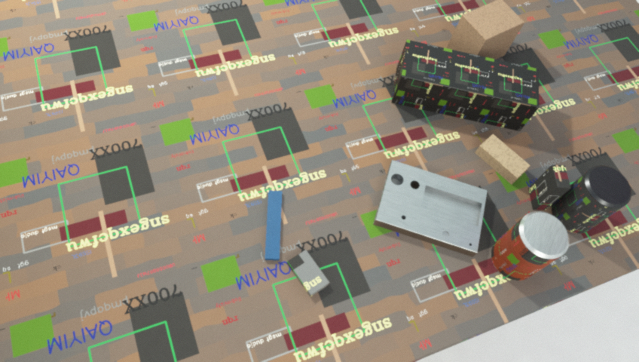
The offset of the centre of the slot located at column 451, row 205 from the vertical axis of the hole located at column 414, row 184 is 6.8 centimeters.
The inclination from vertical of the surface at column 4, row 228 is 90°.
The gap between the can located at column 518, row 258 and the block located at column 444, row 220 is 2.6 centimeters.
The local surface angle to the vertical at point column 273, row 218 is 90°.
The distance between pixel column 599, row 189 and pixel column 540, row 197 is 9.5 centimeters.
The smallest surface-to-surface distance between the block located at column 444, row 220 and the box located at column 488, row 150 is 5.7 centimeters.
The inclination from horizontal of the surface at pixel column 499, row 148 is 0°.
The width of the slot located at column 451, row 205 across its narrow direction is 4.4 centimeters.
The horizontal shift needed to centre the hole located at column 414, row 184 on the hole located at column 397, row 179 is 3.1 centimeters.
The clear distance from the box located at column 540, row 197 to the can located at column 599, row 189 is 1.0 centimeters.
